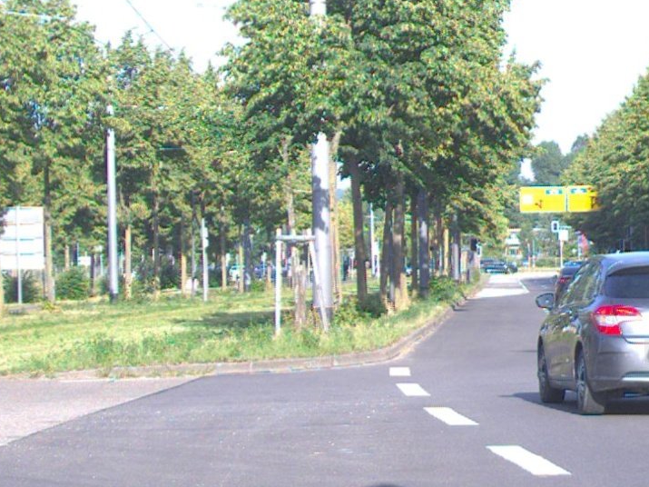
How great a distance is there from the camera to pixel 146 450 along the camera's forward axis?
76.0ft

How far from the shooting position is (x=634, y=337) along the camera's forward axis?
2667cm

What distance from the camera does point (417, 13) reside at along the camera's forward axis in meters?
57.1

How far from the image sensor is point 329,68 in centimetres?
4794

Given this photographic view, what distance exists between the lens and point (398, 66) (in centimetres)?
5749

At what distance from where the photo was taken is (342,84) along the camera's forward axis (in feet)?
159

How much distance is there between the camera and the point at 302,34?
4794 centimetres
